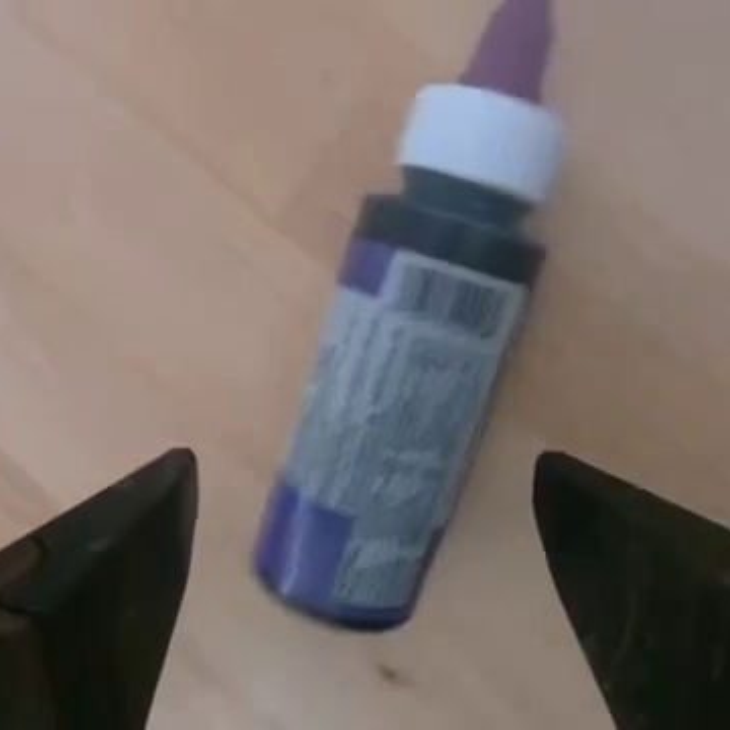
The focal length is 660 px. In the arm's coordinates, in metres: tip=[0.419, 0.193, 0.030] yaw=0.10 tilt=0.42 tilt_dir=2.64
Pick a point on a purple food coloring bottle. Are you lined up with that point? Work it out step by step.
Purple food coloring bottle: at (404, 424)
Spot straight below the gripper: (379, 475)
Error right in the image ~ 0.004 m
Error up in the image ~ 0.009 m
Image right, in the arm's axes = (cos(yaw), sin(yaw)) = (cos(0.10), sin(0.10)) = (0.995, 0.100)
Image up, in the arm's axes = (-sin(yaw), cos(yaw)) = (-0.100, 0.995)
Move = error right * image right + error up * image up = 0.004 * (0.995, 0.100) + 0.009 * (-0.100, 0.995) = (0.003, 0.009) m
New position = tip + move = (0.419, 0.193) + (0.003, 0.009) = (0.422, 0.202) m
Distance to move = sqrt(0.003**2 + 0.009**2) = 0.009 m
Lined up (within 0.02 m)? 0.009 < 0.02, so yes
